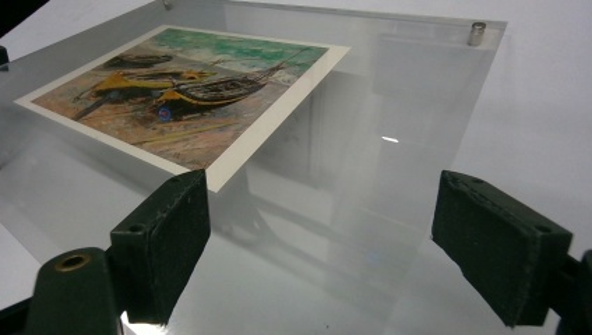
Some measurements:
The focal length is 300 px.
What is the depth value of the point at (379, 236)?
14.3 centimetres.
From where this photo was taken, how far away is the point at (479, 32)?
19.5 centimetres.
How far is the point at (465, 235) from me, looking through this camera?
8.9 centimetres.
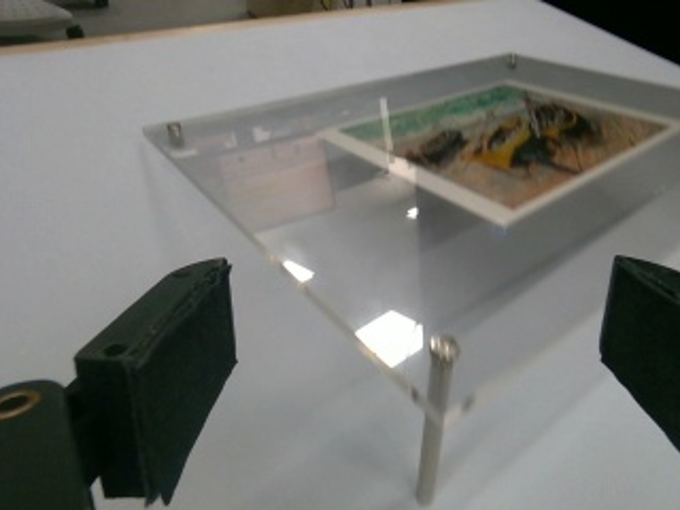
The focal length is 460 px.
What is the depth value of the point at (13, 281)?
20.0 centimetres.
From where this photo was taken, how far away is the point at (5, 277)?
20.1 centimetres.
How far is the point at (383, 438) from me, looking through this camera?
16.7 centimetres.
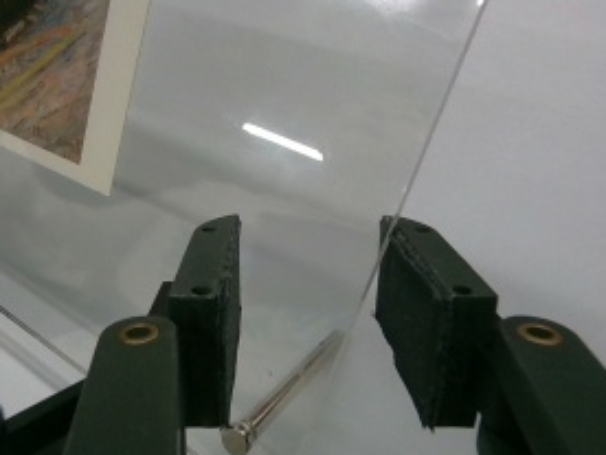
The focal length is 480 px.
What is the depth value of the point at (539, 62)?
29.1 centimetres.
From where this photo was taken, how far away is the point at (115, 260)?
19.7 centimetres.
How far is the point at (435, 146) from me, looking through this camera?
24.0 centimetres.
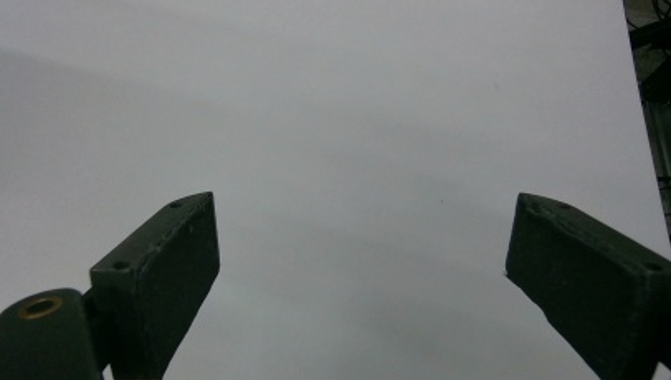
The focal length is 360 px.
What is the depth value of the point at (128, 199)?
16.1 centimetres.
From where this photo was taken, how far away is the point at (228, 339)?
13.3 centimetres.
How far is the point at (645, 141) from me, looking through this camera?
19.4 centimetres.
